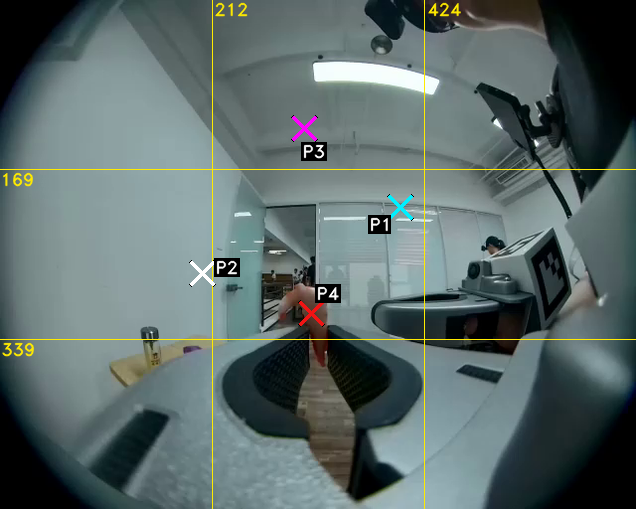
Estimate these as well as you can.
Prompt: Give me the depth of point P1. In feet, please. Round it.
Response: 8 ft.

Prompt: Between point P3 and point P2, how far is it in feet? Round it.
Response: 8 ft.

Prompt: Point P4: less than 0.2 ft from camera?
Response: Nope.

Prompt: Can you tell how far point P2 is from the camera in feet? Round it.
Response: 4 ft.

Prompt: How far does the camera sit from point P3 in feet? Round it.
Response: 7 ft.

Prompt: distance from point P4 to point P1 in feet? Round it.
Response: 9 ft.

